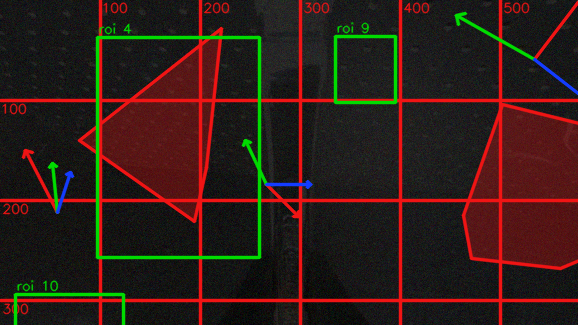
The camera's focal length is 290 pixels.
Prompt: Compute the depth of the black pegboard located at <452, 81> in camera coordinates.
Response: The black pegboard located at <452, 81> is at a depth of 17.5 cm.

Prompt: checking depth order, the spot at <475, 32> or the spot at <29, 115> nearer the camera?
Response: Between the spot at <475, 32> and the spot at <29, 115>, the one closer to the camera is the spot at <475, 32>.

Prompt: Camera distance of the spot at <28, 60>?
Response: Looking through the camera, the spot at <28, 60> is about 22.2 cm away.

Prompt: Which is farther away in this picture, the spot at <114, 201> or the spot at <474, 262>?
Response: Out of the spot at <114, 201> and the spot at <474, 262>, the one further from the camera is the spot at <114, 201>.

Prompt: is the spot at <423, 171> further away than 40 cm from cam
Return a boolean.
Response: false

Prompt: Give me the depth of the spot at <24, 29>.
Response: Seen from the camera, the spot at <24, 29> lies at a depth of 19.5 cm.

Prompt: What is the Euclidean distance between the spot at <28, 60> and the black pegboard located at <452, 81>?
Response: Going straight from the spot at <28, 60> to the black pegboard located at <452, 81> covers 30.2 cm.

